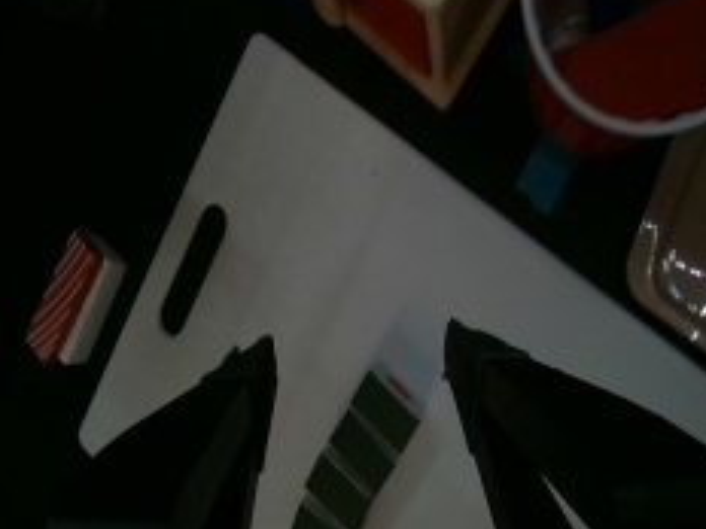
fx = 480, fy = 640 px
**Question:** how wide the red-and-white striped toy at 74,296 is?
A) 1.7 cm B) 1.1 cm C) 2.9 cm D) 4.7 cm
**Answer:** D) 4.7 cm

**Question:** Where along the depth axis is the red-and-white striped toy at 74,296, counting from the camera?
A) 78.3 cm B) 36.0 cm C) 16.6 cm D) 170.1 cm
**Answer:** B) 36.0 cm

